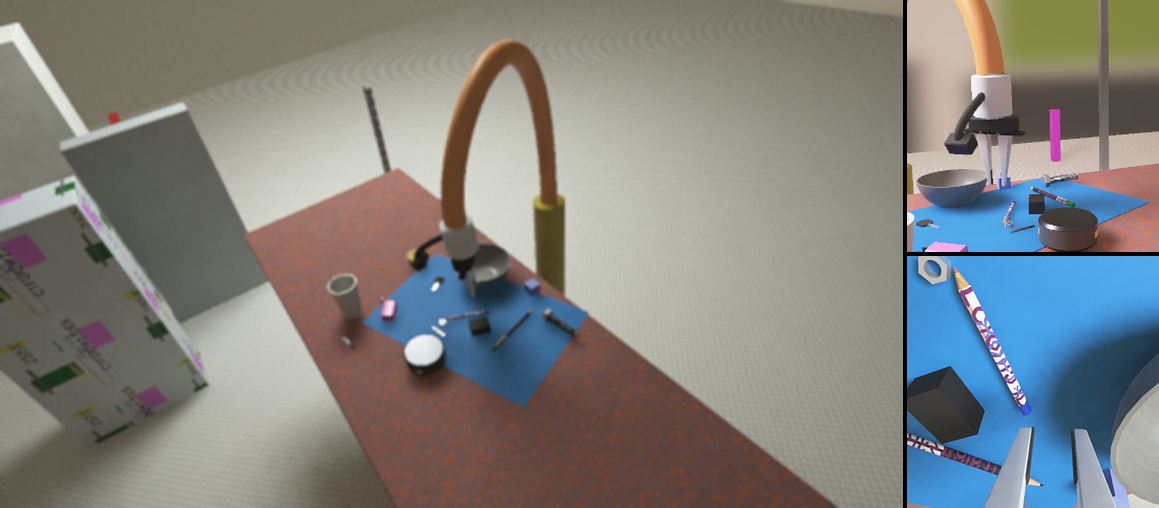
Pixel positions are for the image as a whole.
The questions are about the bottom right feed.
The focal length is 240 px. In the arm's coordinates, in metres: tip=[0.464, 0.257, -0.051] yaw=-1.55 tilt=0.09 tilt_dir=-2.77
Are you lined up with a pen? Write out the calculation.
Pen: pixel (944, 451)
Spot straight below the gripper: (1052, 377)
Error right in the picture ≈ -0.087 m
Error up in the picture ≈ -0.073 m
Picture right, in the arm's axes = (cos(yaw), sin(yaw)) = (cos(-1.55), sin(-1.55)) = (0.021, -1.000)
Picture up, in the arm's axes = (-sin(yaw), cos(yaw)) = (1.000, 0.021)
Move = error right × picture right + error up × picture up = -0.087 × (0.021, -1.000) + (-0.073) × (1.000, 0.021) = (-0.075, 0.085) m
Target = tip + move = (0.464, 0.257) + (-0.075, 0.085) = (0.389, 0.342) m
Length of the move = √((-0.075)² + 0.085²) = 0.113 m
Lined up (within 0.02 m)? 0.113 ≥ 0.02, so no
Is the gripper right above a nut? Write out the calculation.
Nut: pixel (929, 272)
Spot straight below the gripper: (1052, 377)
Error right in the picture ≈ -0.061 m
Error up in the picture ≈ 0.067 m
Picture right, in the arm's axes = (cos(yaw), sin(yaw)) = (cos(-1.55), sin(-1.55)) = (0.021, -1.000)
Picture up, in the arm's axes = (-sin(yaw), cos(yaw)) = (1.000, 0.021)
Move = error right × picture right + error up × picture up = -0.061 × (0.021, -1.000) + 0.067 × (1.000, 0.021) = (0.066, 0.062) m
Target = tip + move = (0.464, 0.257) + (0.066, 0.062) = (0.530, 0.319) m
Length of the move = √(0.066² + 0.062²) = 0.091 m
Lined up (within 0.02 m)? 0.091 ≥ 0.02, so no
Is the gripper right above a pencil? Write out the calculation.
Pencil: pixel (991, 341)
Spot straight below the gripper: (1052, 377)
Error right in the picture ≈ -0.034 m
Error up in the picture ≈ 0.031 m
Picture right, in the arm's axes = (cos(yaw), sin(yaw)) = (cos(-1.55), sin(-1.55)) = (0.021, -1.000)
Picture up, in the arm's axes = (-sin(yaw), cos(yaw)) = (1.000, 0.021)
Move = error right × picture right + error up × picture up = -0.034 × (0.021, -1.000) + 0.031 × (1.000, 0.021) = (0.030, 0.035) m
Target = tip + move = (0.464, 0.257) + (0.030, 0.035) = (0.494, 0.292) m
Length of the move = √(0.030² + 0.035²) = 0.046 m
Lined up (within 0.02 m)? 0.046 ≥ 0.02, so no
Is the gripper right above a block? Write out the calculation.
Block: pixel (943, 405)
Spot straight below the gripper: (1052, 377)
Error right in the picture ≈ -0.065 m
Error up in the picture ≈ -0.006 m
Picture right, in the arm's axes = (cos(yaw), sin(yaw)) = (cos(-1.55), sin(-1.55)) = (0.021, -1.000)
Picture up, in the arm's axes = (-sin(yaw), cos(yaw)) = (1.000, 0.021)
Move = error right × picture right + error up × picture up = -0.065 × (0.021, -1.000) + (-0.006) × (1.000, 0.021) = (-0.007, 0.065) m
Target = tip + move = (0.464, 0.257) + (-0.007, 0.065) = (0.457, 0.322) m
Length of the move = √((-0.007)² + 0.065²) = 0.065 m
Lined up (within 0.02 m)? 0.065 ≥ 0.02, so no
